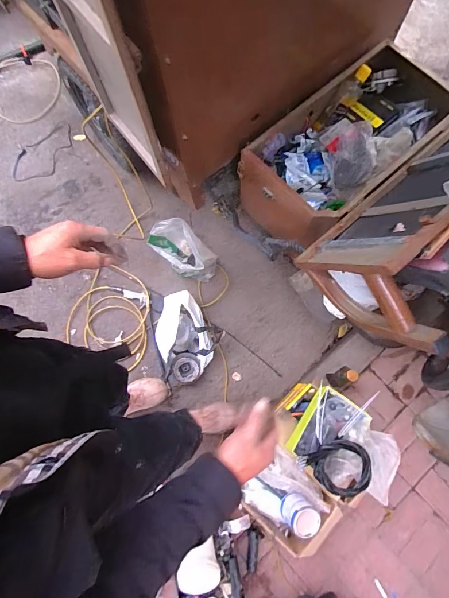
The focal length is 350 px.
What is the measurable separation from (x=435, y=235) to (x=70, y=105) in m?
1.713

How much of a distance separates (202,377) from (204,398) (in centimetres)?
8.7

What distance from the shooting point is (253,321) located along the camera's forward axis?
149.8 centimetres

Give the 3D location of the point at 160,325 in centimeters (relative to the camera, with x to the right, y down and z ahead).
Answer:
(-26.6, 11.1, 144.6)

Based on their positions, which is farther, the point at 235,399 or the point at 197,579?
the point at 235,399

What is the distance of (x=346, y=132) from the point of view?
42.19 inches

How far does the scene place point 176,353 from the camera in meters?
1.401

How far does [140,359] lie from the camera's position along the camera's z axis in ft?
4.726

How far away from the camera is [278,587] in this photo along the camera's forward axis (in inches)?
45.71

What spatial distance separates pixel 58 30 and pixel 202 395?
1361 mm

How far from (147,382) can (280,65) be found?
1.171m

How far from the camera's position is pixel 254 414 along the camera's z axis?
539 millimetres

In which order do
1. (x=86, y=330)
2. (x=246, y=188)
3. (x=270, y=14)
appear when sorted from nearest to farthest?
1. (x=270, y=14)
2. (x=246, y=188)
3. (x=86, y=330)

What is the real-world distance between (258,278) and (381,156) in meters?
0.666

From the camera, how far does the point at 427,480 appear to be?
1247 millimetres

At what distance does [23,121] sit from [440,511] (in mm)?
2345

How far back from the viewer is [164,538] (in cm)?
42.0

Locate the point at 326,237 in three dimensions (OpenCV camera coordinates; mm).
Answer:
(258, -155, 874)

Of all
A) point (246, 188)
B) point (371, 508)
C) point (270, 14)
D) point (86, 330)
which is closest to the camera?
point (270, 14)

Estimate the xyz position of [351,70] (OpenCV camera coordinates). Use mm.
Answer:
(375, -675, 1029)

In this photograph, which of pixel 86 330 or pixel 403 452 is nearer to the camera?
pixel 403 452

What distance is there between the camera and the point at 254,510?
1.049m

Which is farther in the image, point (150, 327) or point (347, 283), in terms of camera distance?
point (150, 327)
